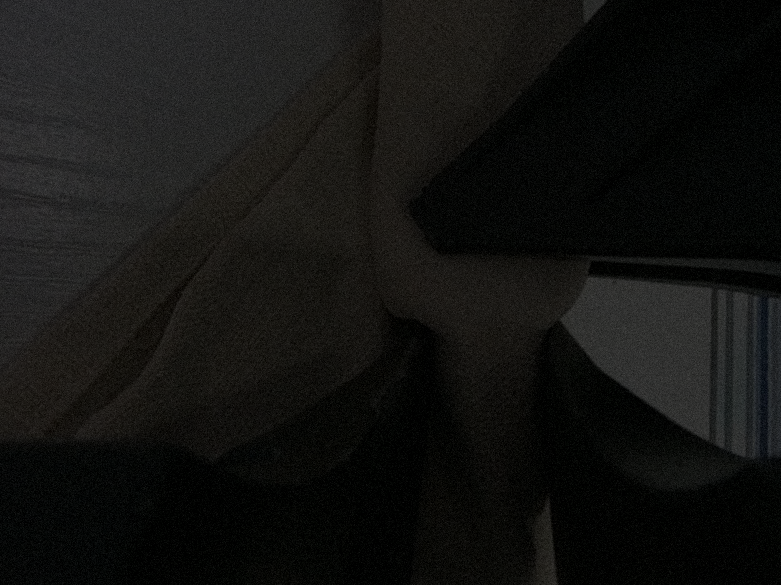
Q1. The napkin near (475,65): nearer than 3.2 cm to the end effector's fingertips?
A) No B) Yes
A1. A) No

